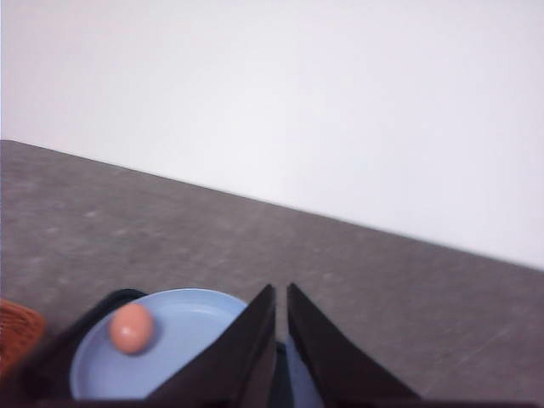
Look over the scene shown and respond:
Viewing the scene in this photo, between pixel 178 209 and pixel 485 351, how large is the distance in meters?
0.55

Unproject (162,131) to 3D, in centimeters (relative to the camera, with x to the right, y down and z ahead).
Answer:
(-24.7, -15.2, 81.5)

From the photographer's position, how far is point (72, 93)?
2.720 feet

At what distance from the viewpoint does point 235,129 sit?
0.77 m

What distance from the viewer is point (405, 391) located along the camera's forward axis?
6.9 cm

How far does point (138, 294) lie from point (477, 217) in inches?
23.35

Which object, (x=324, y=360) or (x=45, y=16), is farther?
(x=45, y=16)

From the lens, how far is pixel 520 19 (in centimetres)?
57.1

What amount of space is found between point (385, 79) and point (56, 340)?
0.61m

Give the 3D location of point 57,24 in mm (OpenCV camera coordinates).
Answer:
(-443, -357, 769)

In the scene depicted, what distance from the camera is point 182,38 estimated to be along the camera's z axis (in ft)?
2.36

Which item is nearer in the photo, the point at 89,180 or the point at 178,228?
the point at 178,228

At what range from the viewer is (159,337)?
44.4 centimetres

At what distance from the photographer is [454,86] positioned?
0.63 metres

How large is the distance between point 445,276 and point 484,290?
0.194ft

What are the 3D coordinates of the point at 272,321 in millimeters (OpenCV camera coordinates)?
(-2, 30, 97)

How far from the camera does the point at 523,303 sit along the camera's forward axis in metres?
0.60

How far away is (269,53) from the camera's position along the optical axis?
0.69 metres

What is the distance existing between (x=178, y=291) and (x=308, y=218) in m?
0.35

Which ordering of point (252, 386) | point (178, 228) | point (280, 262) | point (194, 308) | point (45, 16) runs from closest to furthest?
point (252, 386), point (194, 308), point (280, 262), point (178, 228), point (45, 16)

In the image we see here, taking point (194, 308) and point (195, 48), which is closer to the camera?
point (194, 308)

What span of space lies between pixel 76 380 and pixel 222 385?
0.37m

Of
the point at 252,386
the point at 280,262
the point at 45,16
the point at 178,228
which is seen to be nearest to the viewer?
the point at 252,386
